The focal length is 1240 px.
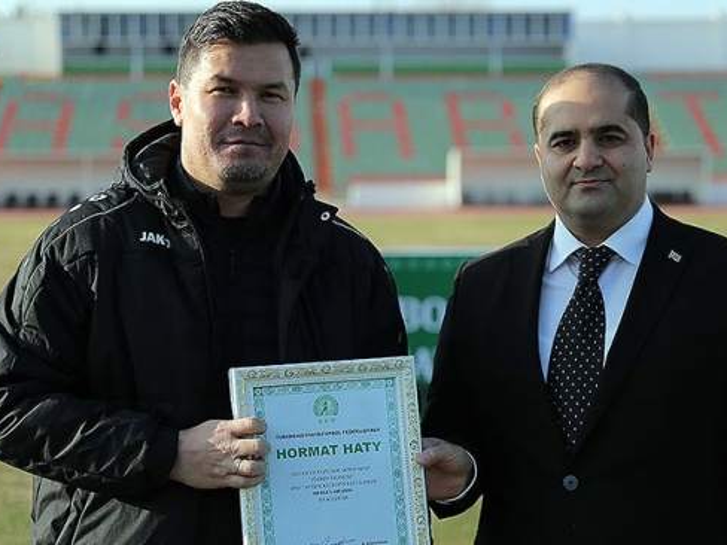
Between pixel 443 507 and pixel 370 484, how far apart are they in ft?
1.48

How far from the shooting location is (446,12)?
5861 centimetres

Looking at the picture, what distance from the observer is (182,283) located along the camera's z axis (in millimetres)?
2845

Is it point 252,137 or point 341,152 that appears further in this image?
point 341,152

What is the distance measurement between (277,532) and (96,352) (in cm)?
57

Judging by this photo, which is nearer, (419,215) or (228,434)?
(228,434)

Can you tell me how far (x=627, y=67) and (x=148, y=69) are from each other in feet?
75.5

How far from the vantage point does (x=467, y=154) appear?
131ft

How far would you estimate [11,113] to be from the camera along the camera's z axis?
164 feet

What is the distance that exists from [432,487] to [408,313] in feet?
19.4

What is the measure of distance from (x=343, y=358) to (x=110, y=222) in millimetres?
621

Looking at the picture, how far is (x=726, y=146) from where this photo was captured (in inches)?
1828

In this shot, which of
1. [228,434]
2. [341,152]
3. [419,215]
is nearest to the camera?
[228,434]

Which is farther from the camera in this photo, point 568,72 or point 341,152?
point 341,152

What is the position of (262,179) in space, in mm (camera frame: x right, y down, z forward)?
(-231, -214, 2850)

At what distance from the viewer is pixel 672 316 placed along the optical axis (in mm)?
2990

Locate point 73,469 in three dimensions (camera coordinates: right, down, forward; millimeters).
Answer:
(-630, 429, 2708)

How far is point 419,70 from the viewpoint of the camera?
58.3 m

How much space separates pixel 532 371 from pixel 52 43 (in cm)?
5942

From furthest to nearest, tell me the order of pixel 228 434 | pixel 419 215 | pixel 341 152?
pixel 341 152 → pixel 419 215 → pixel 228 434

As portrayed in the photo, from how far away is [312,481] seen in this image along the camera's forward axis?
9.05ft

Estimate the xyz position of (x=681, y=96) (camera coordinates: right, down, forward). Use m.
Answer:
(13.55, -7.52, 52.40)

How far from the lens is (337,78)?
55515mm
